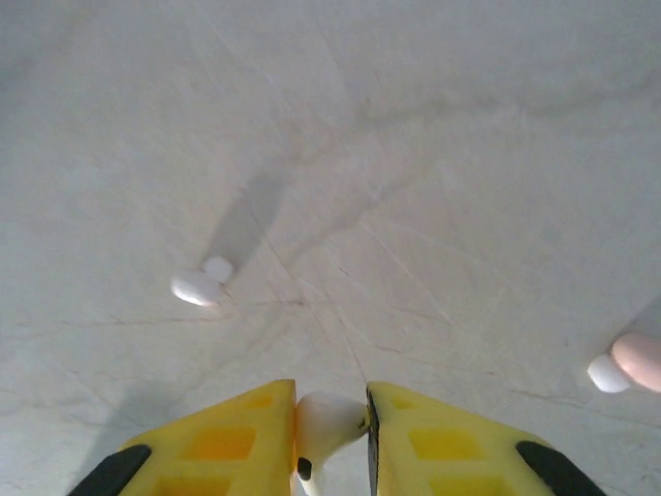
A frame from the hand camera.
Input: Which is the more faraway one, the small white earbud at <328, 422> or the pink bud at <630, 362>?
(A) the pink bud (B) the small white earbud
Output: A
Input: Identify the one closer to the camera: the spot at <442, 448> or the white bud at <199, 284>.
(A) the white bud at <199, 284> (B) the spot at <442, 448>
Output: B
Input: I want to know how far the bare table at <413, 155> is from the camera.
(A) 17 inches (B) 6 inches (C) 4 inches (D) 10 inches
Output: B
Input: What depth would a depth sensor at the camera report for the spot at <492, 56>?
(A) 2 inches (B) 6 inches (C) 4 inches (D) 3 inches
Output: B
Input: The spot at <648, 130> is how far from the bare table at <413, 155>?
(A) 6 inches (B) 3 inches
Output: B
